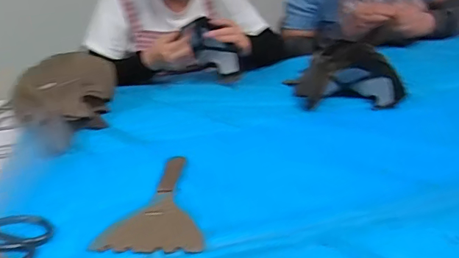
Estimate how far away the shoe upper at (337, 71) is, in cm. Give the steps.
Edges: (284, 82), (402, 80)
Physical span ≈ 18.7 cm
Apparent span = √((402 − 284)² + (82 − 80)²) = 118 px
Focal length ≈ 450 px
Distance = focal length × physical span ÷ apparent span = 450 × 18.7 ÷ 118 = 71.3 cm
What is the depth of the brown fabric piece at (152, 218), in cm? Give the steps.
Edges: (87, 248), (204, 248)
Physical span ≈ 14.1 cm
Apparent span = 204 − 87 = 117 px
Distance = focal length × physical span ÷ apparent span = 450 × 14.1 ÷ 117 = 54.2 cm
